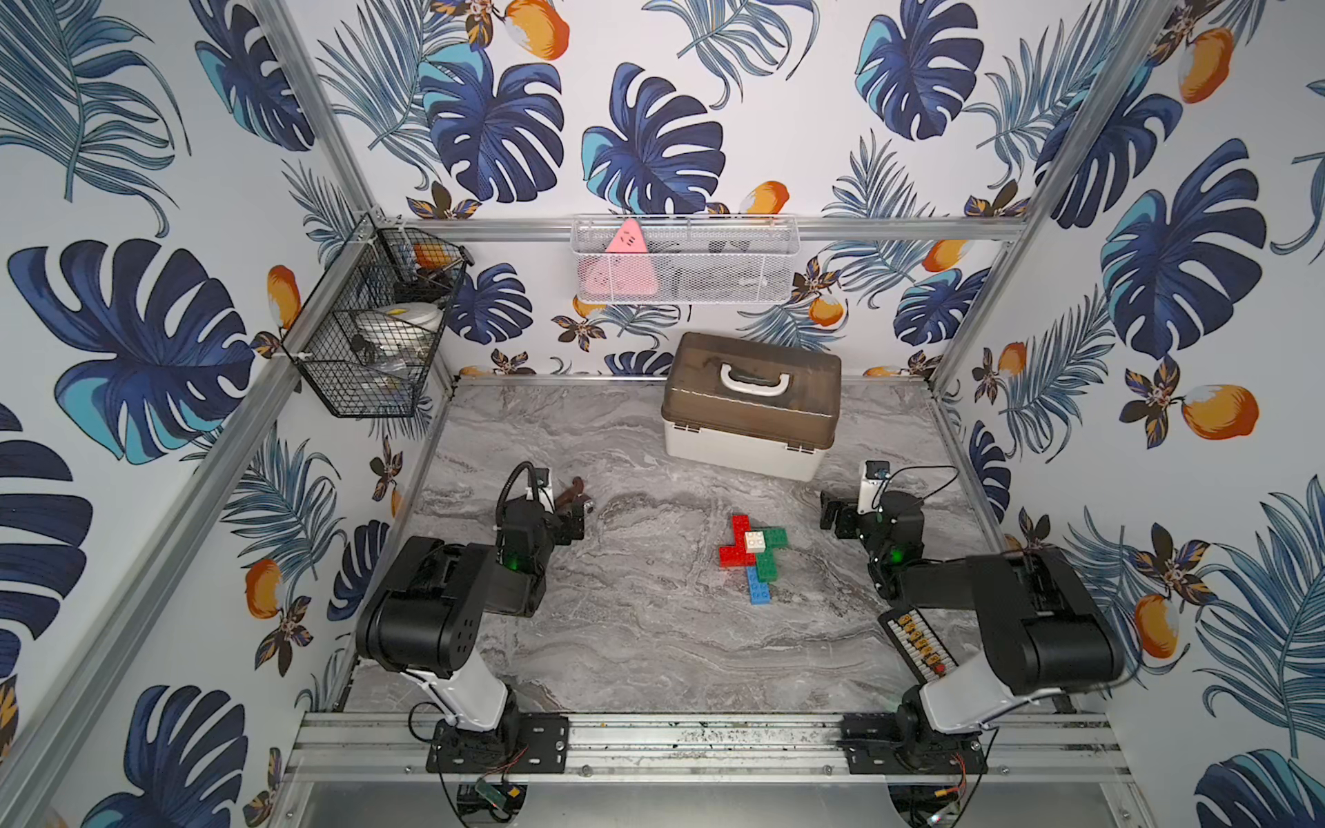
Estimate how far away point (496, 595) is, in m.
0.621
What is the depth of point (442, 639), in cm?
46.6
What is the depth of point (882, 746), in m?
0.756
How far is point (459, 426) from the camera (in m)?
1.160
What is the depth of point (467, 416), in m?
1.181
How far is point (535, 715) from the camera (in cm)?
78.9
